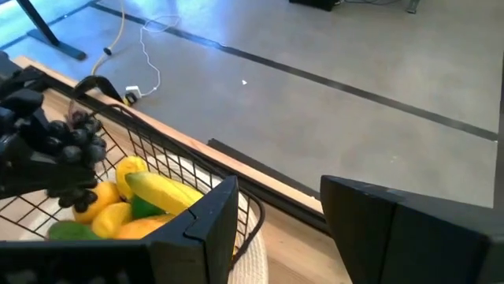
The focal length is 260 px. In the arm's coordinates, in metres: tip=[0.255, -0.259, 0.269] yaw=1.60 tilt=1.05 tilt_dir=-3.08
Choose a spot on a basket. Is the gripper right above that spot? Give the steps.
Basket: pixel (157, 150)
Going straight down, the gripper lands: below the picture
Error right in the picture ≈ -0.204 m
Error up in the picture ≈ 0.228 m
Picture right, in the arm's axes = (cos(yaw), sin(yaw)) = (cos(1.60), sin(1.60)) = (-0.029, 1.000)
Picture up, in the arm's axes = (-sin(yaw), cos(yaw)) = (-1.000, -0.029)
Move = error right · picture right + error up · picture up = -0.204 · (-0.029, 1.000) + 0.228 · (-1.000, -0.029) = (-0.222, -0.211) m
Goal = tip + move = (0.255, -0.259) + (-0.222, -0.211) = (0.033, -0.470) m
Length of the move = √((-0.222)² + (-0.211)²) = 0.306 m
Lined up (within 0.02 m)? 0.306 ≥ 0.02, so no
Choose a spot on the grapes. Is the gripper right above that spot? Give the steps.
Grapes: pixel (68, 150)
Going straight down, the gripper lands: below the picture
Error right in the picture ≈ -0.217 m
Error up in the picture ≈ 0.109 m
Picture right, in the arm's axes = (cos(yaw), sin(yaw)) = (cos(1.60), sin(1.60)) = (-0.029, 1.000)
Picture up, in the arm's axes = (-sin(yaw), cos(yaw)) = (-1.000, -0.029)
Move = error right · picture right + error up · picture up = -0.217 · (-0.029, 1.000) + 0.109 · (-1.000, -0.029) = (-0.103, -0.220) m
Goal = tip + move = (0.255, -0.259) + (-0.103, -0.220) = (0.152, -0.479) m
Length of the move = √((-0.103)² + (-0.220)²) = 0.243 m
Lined up (within 0.02 m)? 0.243 ≥ 0.02, so no
